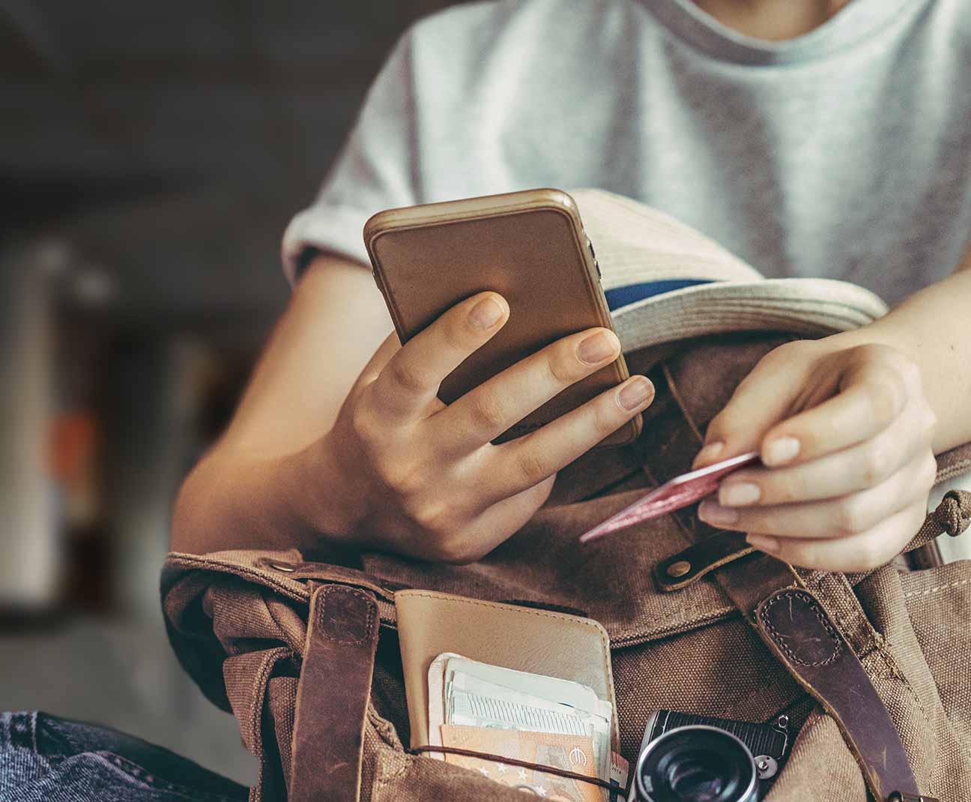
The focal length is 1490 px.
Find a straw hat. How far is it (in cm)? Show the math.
Pixel: (702, 282)
Endpoints: (594, 247), (882, 315)
Apparent span = sqrt((882 - 594)^2 + (315 - 247)^2) = 296 px
Actual span ≈ 12.6 cm
Depth = focal length * actual span / apparent span = 1490 * 12.6 / 296 = 63.4 cm
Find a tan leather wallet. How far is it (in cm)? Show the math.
Pixel: (497, 644)
Endpoints: (398, 637), (607, 654)
Apparent span = sqrt((607 - 398)^2 + (654 - 637)^2) = 210 px
Actual span ≈ 8.2 cm
Depth = focal length * actual span / apparent span = 1490 * 8.2 / 210 = 58.2 cm
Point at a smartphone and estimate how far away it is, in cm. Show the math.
Pixel: (508, 267)
Endpoints: (391, 209), (640, 417)
Apparent span = sqrt((640 - 391)^2 + (417 - 209)^2) = 324 px
Actual span ≈ 12.2 cm
Depth = focal length * actual span / apparent span = 1490 * 12.2 / 324 = 56.1 cm
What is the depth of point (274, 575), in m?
0.579
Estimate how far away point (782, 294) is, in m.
0.614
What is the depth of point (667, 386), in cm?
64.9
